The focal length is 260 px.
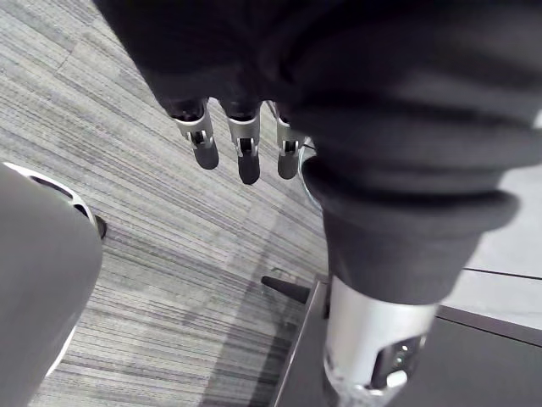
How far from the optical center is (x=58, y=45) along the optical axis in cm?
46.9

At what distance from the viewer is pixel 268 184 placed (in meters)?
0.711

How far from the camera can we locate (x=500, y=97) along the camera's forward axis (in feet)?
0.131

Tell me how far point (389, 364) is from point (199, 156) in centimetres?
13.6

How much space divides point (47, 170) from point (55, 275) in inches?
16.41

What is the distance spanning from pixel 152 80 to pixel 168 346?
63.1 cm

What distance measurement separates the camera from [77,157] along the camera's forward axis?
1.571 ft

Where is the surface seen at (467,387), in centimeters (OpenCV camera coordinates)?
(19.4, 17.6, 25.5)

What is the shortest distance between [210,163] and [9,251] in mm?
111

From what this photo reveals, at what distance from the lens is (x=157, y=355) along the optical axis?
556mm

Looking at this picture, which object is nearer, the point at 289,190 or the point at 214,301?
the point at 214,301

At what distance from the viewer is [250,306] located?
68.0 centimetres

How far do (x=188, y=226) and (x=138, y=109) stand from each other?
26.9 cm

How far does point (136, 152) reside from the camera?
1.748ft

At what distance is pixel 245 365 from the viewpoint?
671 millimetres

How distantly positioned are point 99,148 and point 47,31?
227 mm

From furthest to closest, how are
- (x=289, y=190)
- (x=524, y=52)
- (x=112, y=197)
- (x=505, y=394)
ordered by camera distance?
1. (x=289, y=190)
2. (x=112, y=197)
3. (x=505, y=394)
4. (x=524, y=52)

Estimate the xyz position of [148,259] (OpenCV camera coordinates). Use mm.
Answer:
(-273, 99, 546)

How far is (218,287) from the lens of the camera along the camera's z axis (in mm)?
633

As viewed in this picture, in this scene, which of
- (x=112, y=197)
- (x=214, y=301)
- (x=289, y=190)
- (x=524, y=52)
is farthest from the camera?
(x=289, y=190)

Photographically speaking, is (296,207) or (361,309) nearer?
(361,309)

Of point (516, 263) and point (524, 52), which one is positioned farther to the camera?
point (516, 263)

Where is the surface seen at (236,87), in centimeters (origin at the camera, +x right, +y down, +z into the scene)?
(-1.1, -3.4, 6.8)
